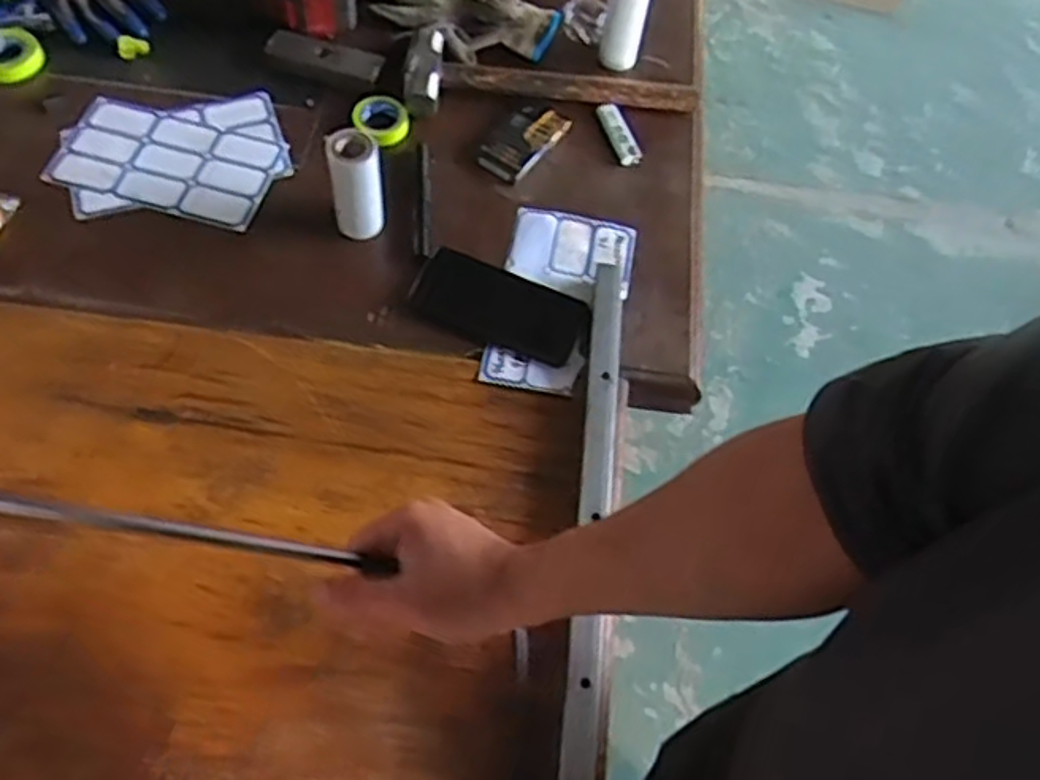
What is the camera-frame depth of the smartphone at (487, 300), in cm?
82.0
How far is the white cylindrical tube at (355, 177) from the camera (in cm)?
82.4
